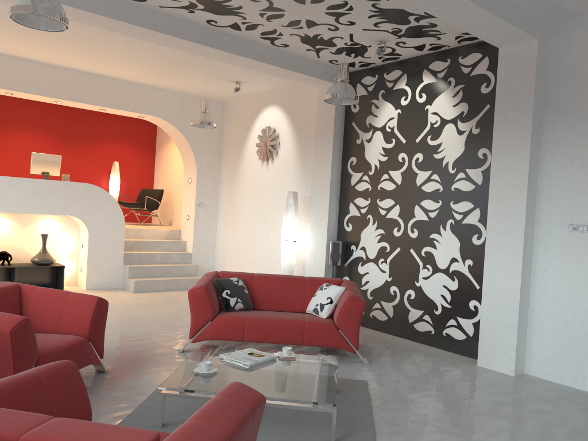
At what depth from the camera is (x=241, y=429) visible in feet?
6.37

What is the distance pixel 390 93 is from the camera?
21.7 ft

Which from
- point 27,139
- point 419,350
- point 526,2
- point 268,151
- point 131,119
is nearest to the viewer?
point 526,2

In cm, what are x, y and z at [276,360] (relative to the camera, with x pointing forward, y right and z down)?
(404, -14, 111)

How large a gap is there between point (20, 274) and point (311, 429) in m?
6.44

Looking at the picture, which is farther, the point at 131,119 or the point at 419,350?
the point at 131,119

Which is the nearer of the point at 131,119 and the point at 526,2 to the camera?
the point at 526,2

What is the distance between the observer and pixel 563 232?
4.90 m

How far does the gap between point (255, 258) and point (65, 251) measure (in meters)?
3.18

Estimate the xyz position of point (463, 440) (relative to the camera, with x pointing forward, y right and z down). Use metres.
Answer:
(3.47, 1.16, 1.50)

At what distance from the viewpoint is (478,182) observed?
5.60m

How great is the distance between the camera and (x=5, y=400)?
203 centimetres

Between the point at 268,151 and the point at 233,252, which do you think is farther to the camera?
the point at 233,252

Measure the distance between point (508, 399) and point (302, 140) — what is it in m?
4.87

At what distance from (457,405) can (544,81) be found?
3261mm

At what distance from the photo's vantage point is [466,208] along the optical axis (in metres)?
5.70

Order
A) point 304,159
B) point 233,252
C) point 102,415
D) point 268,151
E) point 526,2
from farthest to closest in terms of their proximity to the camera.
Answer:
point 233,252
point 268,151
point 304,159
point 526,2
point 102,415

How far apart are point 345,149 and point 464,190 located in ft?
6.56

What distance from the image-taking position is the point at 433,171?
6060 millimetres

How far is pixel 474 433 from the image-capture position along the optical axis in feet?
11.8

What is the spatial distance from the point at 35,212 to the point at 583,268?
733 cm

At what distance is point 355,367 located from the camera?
497 cm

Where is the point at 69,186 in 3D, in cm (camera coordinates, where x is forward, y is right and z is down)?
(807, -355, -54)
